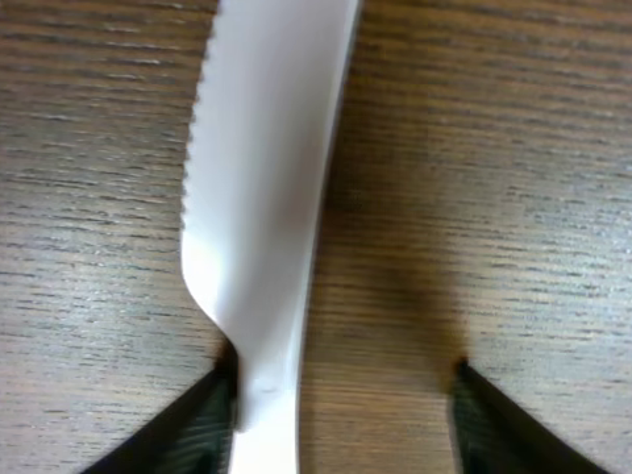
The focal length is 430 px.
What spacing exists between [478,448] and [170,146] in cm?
7.4

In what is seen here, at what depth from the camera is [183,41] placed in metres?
0.060

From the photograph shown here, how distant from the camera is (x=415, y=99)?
0.062m

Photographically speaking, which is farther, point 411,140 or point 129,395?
point 129,395

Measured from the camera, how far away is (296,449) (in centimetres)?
11.0

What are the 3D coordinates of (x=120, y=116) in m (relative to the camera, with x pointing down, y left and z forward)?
(-0.018, 0.029, 0.066)

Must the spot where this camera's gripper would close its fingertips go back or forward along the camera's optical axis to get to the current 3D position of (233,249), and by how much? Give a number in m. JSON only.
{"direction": "back", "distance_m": 0.020}

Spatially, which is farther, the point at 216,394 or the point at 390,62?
the point at 216,394

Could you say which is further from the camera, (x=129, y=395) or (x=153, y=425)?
(x=129, y=395)

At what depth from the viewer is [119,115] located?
0.066 metres

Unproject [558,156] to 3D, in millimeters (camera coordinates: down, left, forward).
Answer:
(-13, -39, 65)

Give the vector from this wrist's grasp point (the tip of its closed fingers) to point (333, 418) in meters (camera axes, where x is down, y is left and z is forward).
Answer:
(0.010, 0.001, 0.008)

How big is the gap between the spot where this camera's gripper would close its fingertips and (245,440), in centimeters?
2.8

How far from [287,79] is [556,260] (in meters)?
0.057

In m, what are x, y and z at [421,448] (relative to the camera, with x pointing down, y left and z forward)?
(0.054, -0.027, 0.108)

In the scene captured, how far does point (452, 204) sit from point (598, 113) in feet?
0.084

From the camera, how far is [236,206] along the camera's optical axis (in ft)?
0.234

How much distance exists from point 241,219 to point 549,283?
0.058 metres

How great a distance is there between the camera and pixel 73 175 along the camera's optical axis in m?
0.072

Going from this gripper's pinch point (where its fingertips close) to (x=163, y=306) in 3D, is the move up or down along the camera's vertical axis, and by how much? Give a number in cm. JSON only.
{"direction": "up", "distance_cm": 2.0}

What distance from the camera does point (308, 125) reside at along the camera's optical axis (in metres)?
0.064

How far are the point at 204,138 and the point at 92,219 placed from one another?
0.087 feet

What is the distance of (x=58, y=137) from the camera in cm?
6.9

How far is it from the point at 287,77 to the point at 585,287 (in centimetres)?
6.7

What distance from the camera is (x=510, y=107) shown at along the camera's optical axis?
62 mm
